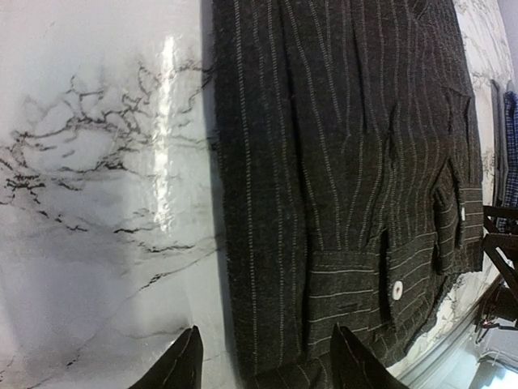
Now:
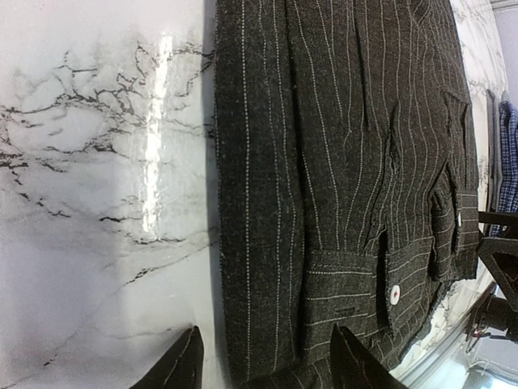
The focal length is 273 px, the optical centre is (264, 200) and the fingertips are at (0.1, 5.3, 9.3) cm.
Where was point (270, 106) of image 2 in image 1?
[269, 119]
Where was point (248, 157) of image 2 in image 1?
[248, 170]
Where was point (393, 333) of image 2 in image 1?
[396, 327]
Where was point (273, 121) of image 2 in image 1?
[272, 133]
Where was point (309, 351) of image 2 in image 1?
[314, 345]
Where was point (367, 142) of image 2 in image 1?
[367, 144]
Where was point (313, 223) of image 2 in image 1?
[314, 226]
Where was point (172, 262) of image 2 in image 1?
[183, 267]
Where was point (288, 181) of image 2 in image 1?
[289, 188]
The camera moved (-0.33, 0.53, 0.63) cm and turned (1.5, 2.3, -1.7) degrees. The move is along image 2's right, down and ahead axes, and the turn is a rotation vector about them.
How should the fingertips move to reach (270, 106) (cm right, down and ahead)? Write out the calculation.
Match in image 1: (269, 119)
Lens distortion: small
Corrected for the turn = (269, 119) rotated by (-1.5, -2.3, 1.7) degrees = (260, 127)
Parallax in y = 127 - 106 = 21 px
Pixels from centre = 127 - 200 = -73 px
Depth = (focal length · move down - pixels from centre · move ahead) / parallax = (273 · 0.53 - (-73) · 0.63) / 21 = (144.69 - (-45.99)) / 21 = 190.68 / 21 = 9.1 cm
Right of the camera = (x - centre x) · depth / focal length = (270 - 264) · 9.1 / 273 = 0.2 cm
Down from the camera = (y - centre y) · depth / focal length = (106 - 200) · 9.1 / 273 = -3.1 cm
Offset = (right, down, depth) - fingertips = (0.2, -3.1, 9.1) - (0.1, 5.3, 9.3) = (0.1, -8.4, -0.2) cm
Would the fingertips close on that exact spot? no
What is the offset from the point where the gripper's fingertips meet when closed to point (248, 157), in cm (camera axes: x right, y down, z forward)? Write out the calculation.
Match in image 1: (248, 170)
Lens distortion: small
Corrected for the turn = (248, 170) rotated by (-1.5, -2.3, 1.7) degrees = (238, 177)
Parallax in y = 177 - 157 = 20 px
Pixels from centre = 177 - 200 = -23 px
Depth = (focal length · move down - pixels from centre · move ahead) / parallax = (273 · 0.53 - (-23) · 0.63) / 20 = (144.69 - (-14.49)) / 20 = 159.18 / 20 = 8.0 cm
Right of the camera = (x - centre x) · depth / focal length = (248 - 264) · 8.0 / 273 = -0.5 cm
Down from the camera = (y - centre y) · depth / focal length = (157 - 200) · 8.0 / 273 = -1.3 cm
Offset = (right, down, depth) - fingertips = (-0.5, -1.3, 8.0) - (0.1, 5.3, 9.3) = (-0.6, -6.6, -1.3) cm
Would the fingertips close on that exact spot? no
